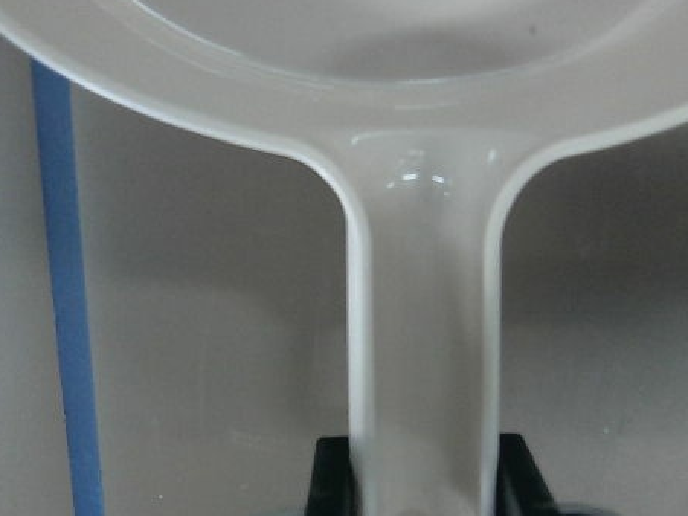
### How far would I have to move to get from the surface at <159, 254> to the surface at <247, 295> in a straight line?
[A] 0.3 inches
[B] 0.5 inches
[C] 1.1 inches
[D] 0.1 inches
[C] 1.1 inches

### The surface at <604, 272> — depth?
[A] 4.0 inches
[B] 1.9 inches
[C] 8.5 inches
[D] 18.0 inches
[C] 8.5 inches

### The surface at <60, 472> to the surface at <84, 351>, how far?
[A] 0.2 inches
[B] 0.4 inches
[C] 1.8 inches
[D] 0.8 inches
[C] 1.8 inches

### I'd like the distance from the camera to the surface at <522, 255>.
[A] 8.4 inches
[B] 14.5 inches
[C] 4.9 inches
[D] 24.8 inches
[A] 8.4 inches

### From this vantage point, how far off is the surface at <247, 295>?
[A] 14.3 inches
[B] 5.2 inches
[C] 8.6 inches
[C] 8.6 inches

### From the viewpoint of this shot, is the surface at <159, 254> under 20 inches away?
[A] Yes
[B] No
[A] Yes

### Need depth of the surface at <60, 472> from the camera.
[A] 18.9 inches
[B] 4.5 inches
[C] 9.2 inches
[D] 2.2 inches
[C] 9.2 inches

